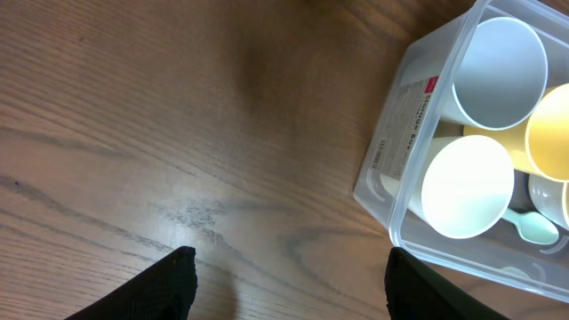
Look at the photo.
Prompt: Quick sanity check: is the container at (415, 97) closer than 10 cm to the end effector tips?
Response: no

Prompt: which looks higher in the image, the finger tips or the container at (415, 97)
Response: the container at (415, 97)

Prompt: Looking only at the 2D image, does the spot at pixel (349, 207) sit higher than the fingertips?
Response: yes

